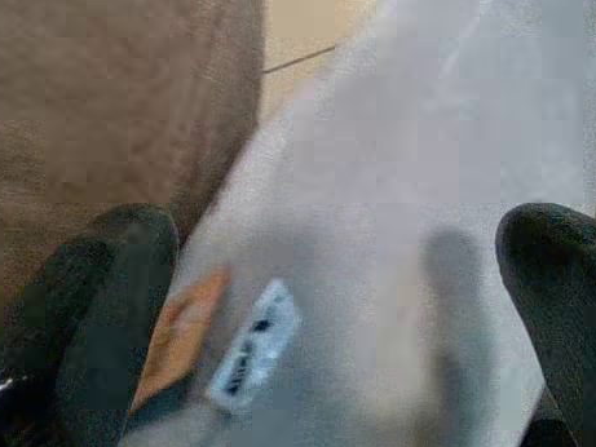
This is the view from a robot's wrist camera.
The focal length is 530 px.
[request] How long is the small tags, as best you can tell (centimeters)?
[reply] 2.8 cm
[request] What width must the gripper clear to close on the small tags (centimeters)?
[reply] 1.1 cm
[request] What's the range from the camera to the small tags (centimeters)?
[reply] 11.0 cm
